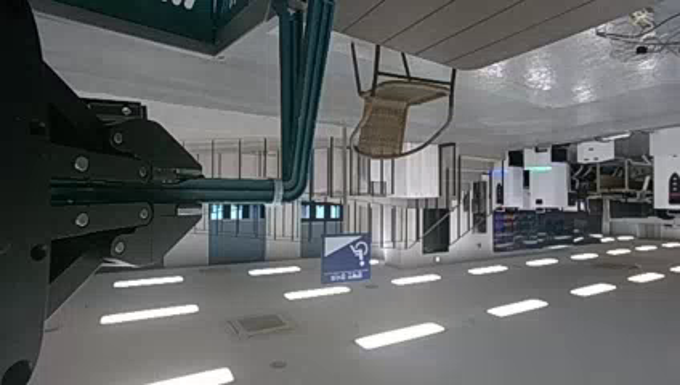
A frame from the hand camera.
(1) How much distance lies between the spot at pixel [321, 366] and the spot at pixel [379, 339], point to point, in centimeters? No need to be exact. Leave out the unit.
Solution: 88
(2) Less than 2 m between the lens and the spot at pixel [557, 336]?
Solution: no
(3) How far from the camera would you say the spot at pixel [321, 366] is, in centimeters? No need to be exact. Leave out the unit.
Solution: 357
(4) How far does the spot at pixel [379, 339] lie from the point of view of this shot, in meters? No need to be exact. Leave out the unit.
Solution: 4.16
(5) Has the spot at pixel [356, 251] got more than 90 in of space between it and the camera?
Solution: yes
